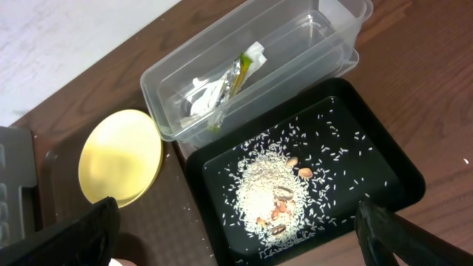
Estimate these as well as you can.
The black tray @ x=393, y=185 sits 29 centimeters from the gripper's fingertips.
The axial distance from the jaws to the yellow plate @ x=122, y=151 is 33 centimeters.
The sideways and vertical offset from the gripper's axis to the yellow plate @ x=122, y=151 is 22 centimeters left and 15 centimeters down.
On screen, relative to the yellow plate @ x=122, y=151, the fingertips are lower.
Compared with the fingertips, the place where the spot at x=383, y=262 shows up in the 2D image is lower.
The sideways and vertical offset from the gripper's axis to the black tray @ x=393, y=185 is 20 centimeters right and 12 centimeters down.
